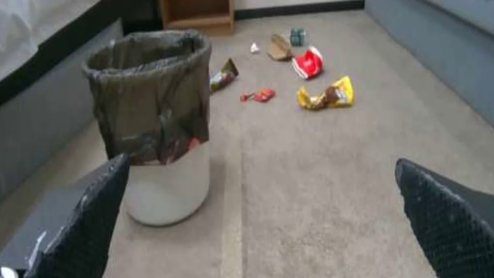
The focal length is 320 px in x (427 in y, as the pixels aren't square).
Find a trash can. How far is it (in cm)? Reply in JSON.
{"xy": [149, 77], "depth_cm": 52.7}
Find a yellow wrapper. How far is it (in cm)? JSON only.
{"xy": [339, 94], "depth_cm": 100.0}
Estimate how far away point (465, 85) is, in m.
0.952
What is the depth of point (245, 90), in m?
1.171
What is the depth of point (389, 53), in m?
1.330
